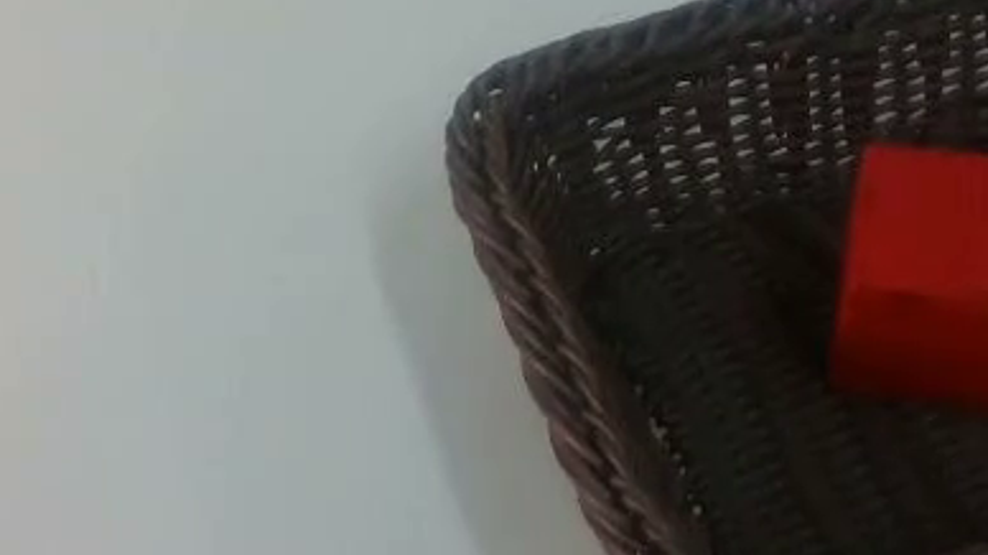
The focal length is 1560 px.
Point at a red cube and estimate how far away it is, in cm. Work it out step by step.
Pixel: (943, 291)
Opposite edges: (929, 397), (964, 152)
Size in pixels = √((964 - 929)² + (397 - 152)²) = 247 px
Physical size ≈ 6.6 cm
Depth = focal length · physical size / size in pixels = 1560 · 6.6 / 247 = 41.7 cm
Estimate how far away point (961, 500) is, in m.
0.425
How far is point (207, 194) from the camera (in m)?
0.488
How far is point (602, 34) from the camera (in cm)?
43.4
